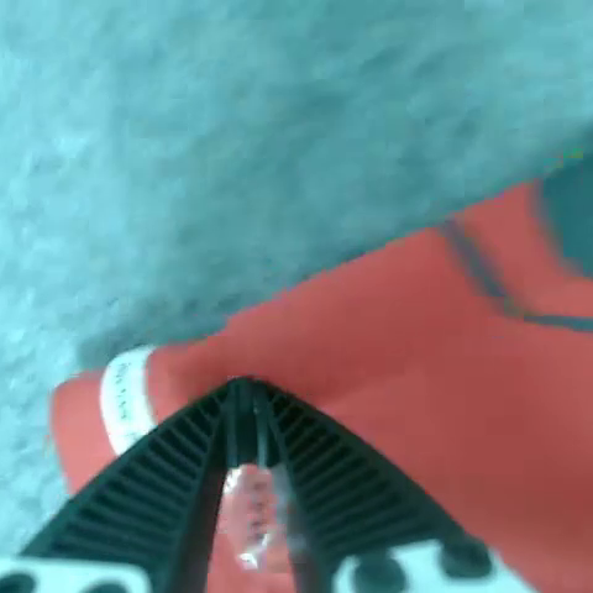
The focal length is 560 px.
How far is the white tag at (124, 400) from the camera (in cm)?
12.8
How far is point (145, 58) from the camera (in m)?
0.13
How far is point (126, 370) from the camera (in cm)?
12.6
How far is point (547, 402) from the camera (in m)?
0.12
